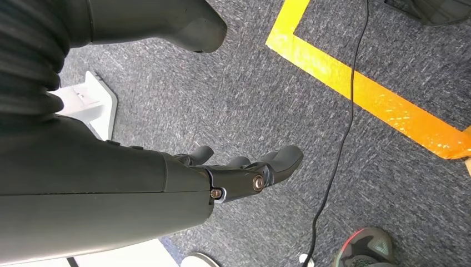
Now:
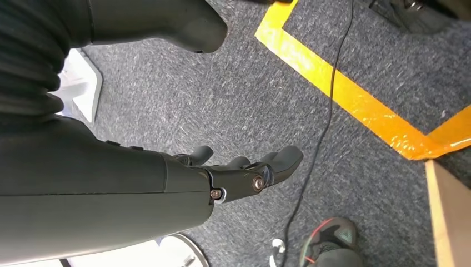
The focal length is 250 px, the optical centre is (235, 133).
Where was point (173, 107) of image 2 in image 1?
[187, 123]
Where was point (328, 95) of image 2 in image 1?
[348, 98]
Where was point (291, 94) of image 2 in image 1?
[308, 100]
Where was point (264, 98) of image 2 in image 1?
[280, 106]
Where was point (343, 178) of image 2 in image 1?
[371, 184]
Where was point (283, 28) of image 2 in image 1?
[294, 33]
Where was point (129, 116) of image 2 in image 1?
[144, 135]
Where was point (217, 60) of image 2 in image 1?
[229, 72]
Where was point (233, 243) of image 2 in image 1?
[256, 261]
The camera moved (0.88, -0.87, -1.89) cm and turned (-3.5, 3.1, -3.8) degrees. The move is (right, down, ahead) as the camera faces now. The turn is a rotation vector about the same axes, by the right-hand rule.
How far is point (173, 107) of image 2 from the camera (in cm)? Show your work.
In image 1: (187, 123)
Lens distortion: small
With the camera's turn undone = (187, 123) rotated by (3.5, -3.1, 3.8) degrees = (174, 104)
Shift in y = 104 - 107 = -3 px, too small to triangulate
Estimated depth: about 76.3 cm
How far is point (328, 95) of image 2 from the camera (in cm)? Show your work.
In image 1: (348, 98)
Lens distortion: small
With the camera's turn undone = (348, 98) rotated by (3.5, -3.1, 3.8) degrees = (336, 90)
Shift in x = 336 - 328 = 8 px, too small to triangulate
Estimated depth: about 53.8 cm
